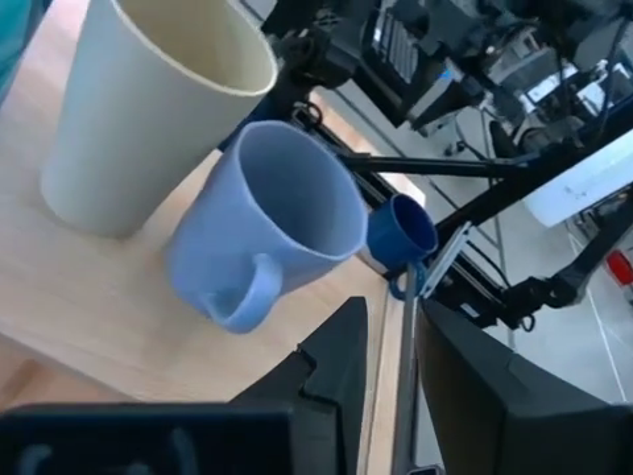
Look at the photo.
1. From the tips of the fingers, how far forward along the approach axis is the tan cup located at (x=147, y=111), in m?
0.088
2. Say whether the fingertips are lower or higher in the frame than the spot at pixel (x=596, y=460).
higher
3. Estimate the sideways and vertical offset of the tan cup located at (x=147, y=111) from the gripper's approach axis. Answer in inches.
3.8 to the left, 1.8 up
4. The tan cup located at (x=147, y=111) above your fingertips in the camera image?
yes
